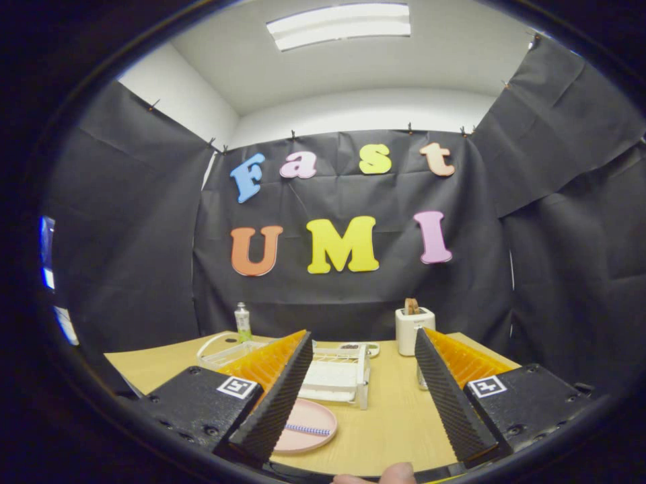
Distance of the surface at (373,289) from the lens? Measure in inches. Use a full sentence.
The camera sees the surface at (373,289) at a depth of 38.2 inches.

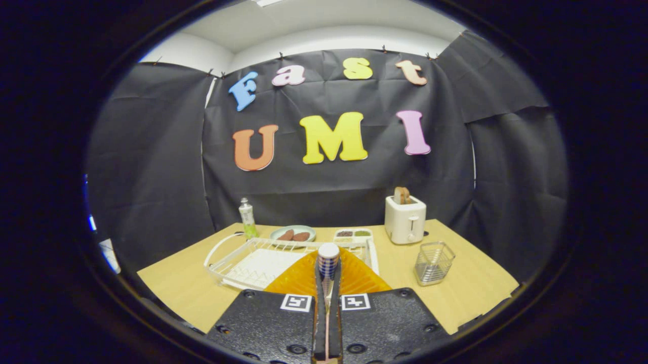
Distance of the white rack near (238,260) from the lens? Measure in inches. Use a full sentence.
The camera sees the white rack near (238,260) at a depth of 16.4 inches.

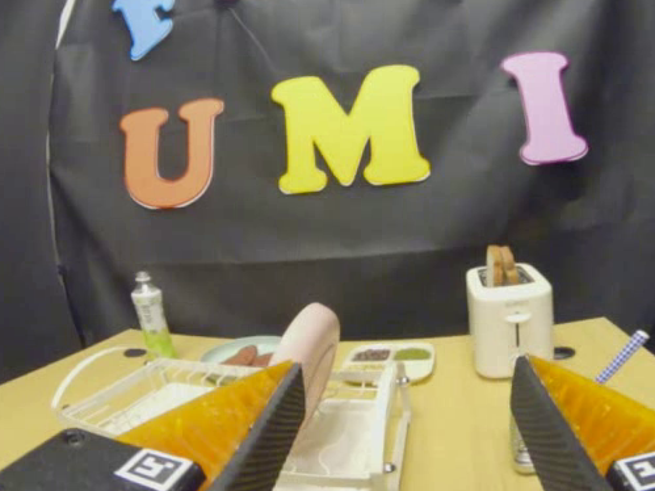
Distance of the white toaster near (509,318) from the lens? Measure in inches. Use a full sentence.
The camera sees the white toaster near (509,318) at a depth of 21.8 inches.

